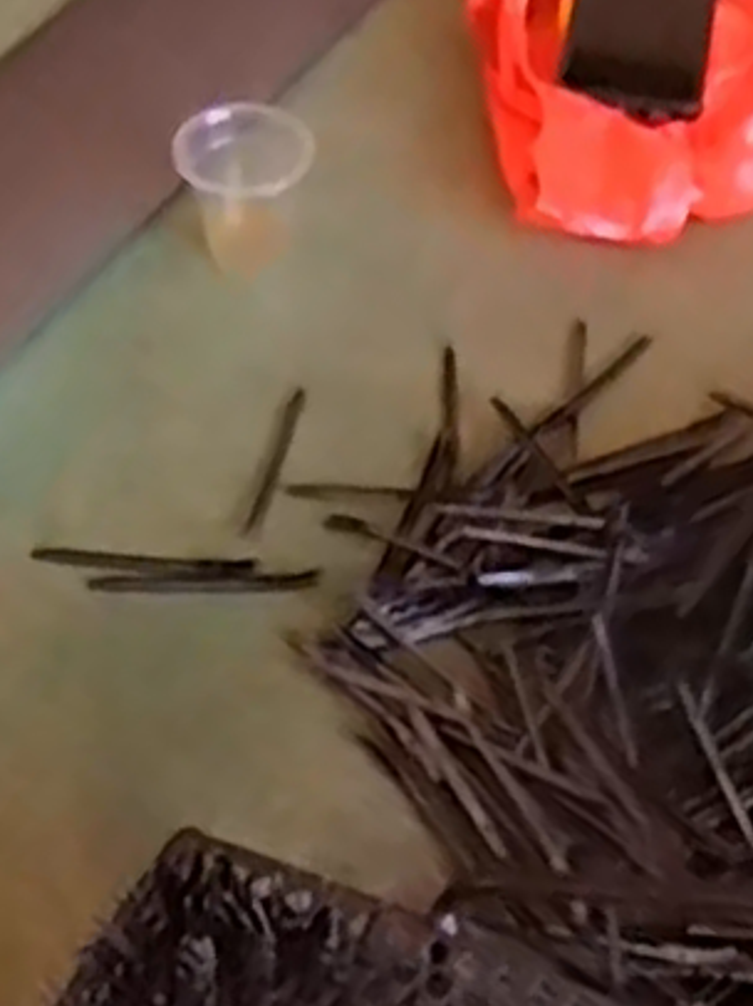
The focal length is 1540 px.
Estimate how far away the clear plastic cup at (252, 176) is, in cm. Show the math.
Opposite edges: (243, 101), (243, 271)
Actual size ≈ 8.2 cm
Apparent size = 271 − 101 = 170 px
Depth = focal length × actual size / apparent size = 1540 × 8.2 / 170 = 74.3 cm
